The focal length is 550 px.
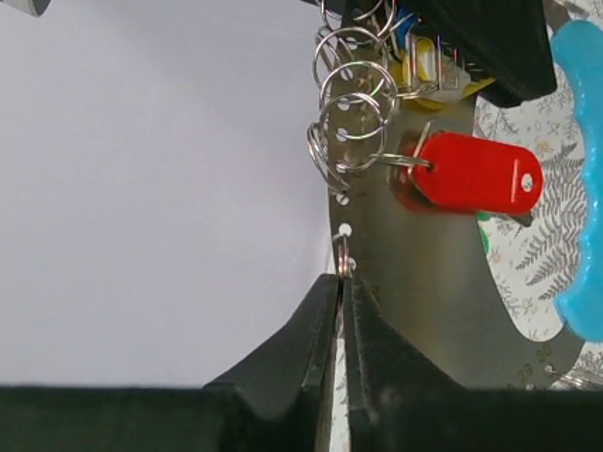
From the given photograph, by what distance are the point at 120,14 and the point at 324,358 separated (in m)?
0.704

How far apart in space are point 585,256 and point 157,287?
1.887 ft

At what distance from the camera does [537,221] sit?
18.28 inches

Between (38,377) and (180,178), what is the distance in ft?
0.899

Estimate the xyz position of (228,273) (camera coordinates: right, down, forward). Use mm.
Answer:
(-94, 61, 731)

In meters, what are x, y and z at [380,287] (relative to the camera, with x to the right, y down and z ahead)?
(0.022, 0.017, 0.152)

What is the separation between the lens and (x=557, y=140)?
0.464m

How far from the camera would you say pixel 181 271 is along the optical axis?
2.301 ft

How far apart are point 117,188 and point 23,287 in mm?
148

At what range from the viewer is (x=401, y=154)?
158mm

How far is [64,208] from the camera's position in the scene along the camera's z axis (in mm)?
644

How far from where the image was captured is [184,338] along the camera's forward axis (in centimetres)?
69.6

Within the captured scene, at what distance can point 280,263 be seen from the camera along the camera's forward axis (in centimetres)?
76.8

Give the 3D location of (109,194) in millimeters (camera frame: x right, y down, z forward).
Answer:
(-225, -38, 669)

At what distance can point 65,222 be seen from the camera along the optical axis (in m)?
0.644

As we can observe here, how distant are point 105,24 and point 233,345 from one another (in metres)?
0.429

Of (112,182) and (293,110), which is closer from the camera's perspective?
(112,182)

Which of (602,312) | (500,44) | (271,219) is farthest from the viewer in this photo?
(271,219)

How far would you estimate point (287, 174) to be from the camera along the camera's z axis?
2.582 ft

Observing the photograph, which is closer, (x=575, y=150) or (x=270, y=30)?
(x=575, y=150)

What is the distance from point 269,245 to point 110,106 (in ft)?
0.867

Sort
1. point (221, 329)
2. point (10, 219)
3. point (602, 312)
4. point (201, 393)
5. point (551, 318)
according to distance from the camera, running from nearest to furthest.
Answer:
point (201, 393) → point (602, 312) → point (551, 318) → point (10, 219) → point (221, 329)
